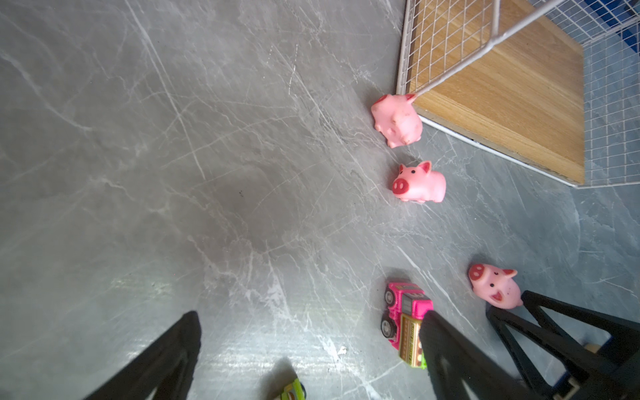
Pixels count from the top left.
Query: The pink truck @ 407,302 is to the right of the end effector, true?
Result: yes
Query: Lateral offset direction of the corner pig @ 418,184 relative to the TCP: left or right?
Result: From the hand's current position, the corner pig @ 418,184 is to the right.
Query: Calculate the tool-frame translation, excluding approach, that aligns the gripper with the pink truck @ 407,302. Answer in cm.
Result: The alignment correction needed for the pink truck @ 407,302 in the tool frame is 7.5 cm right and 5.7 cm down.
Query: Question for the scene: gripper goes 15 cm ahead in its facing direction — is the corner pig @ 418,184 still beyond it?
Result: no
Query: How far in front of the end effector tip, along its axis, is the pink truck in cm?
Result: Measured along the approach axis, the fingertips are short of the pink truck by 5.7 cm.
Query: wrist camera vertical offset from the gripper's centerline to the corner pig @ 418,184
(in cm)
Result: The up/down move of the end effector in its own frame that lines it up with the corner pig @ 418,184 is 1.6 cm up.
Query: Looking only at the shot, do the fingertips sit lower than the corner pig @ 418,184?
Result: Yes.
